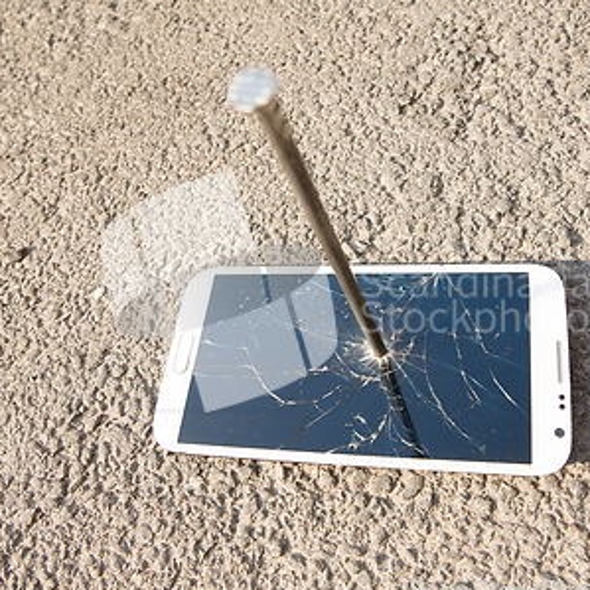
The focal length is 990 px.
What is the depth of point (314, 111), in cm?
48.5
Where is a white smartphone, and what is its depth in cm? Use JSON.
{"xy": [336, 387], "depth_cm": 39.2}
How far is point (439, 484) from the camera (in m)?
0.376
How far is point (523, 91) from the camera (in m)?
0.469
